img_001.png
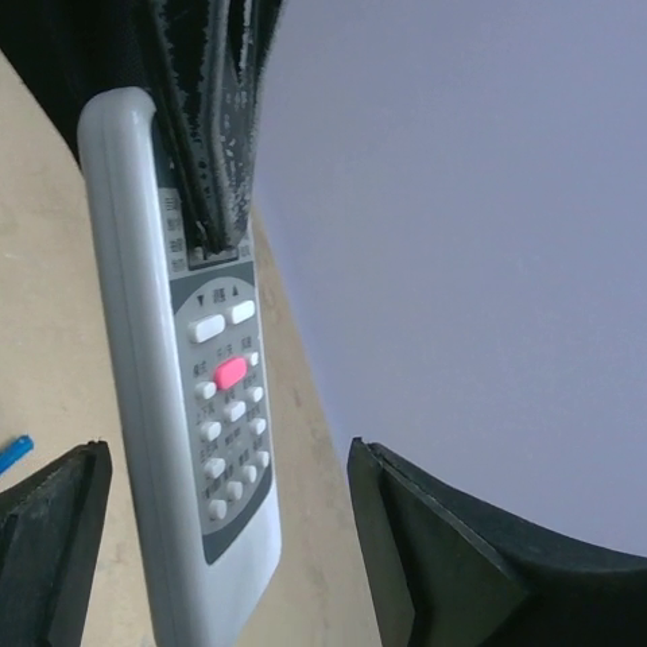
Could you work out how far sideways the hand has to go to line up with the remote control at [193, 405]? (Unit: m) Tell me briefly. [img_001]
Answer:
Just about 0.008 metres left.
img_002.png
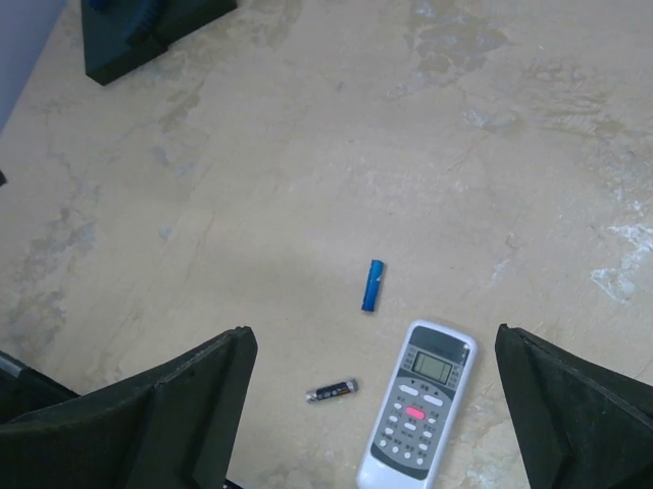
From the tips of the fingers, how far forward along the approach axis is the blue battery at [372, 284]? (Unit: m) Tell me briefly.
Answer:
About 0.147 metres, forward only.
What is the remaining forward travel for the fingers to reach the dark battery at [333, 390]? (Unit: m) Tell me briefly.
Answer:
0.079 metres more.
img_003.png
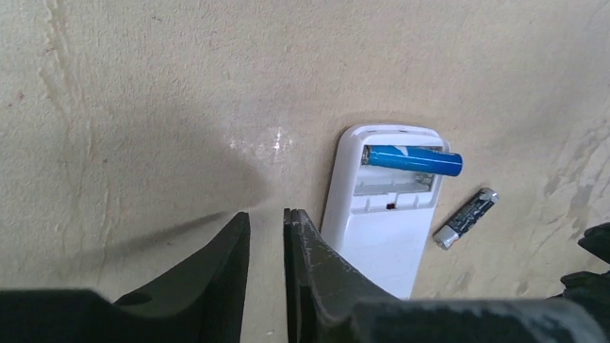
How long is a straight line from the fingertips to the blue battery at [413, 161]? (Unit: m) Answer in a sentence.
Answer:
The blue battery at [413, 161] is 0.064 metres away.
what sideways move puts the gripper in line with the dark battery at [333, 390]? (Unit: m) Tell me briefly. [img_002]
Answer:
Estimate: 0.036 metres left.
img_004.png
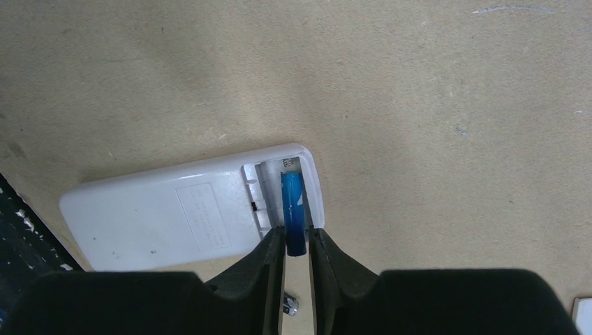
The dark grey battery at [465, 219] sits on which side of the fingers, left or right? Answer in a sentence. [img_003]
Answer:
I'm going with right.
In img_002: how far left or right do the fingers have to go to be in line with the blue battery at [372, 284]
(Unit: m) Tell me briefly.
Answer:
Just about 0.004 metres left.
